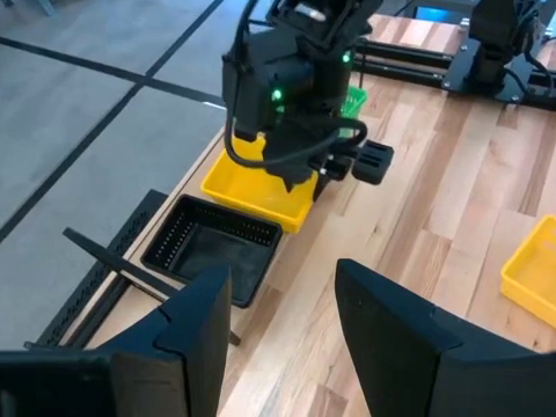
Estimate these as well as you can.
(1) Is the black basket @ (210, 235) at a distance of less than 1 meter from the tips of the gripper fingers? (Y/N)
Solution: Y
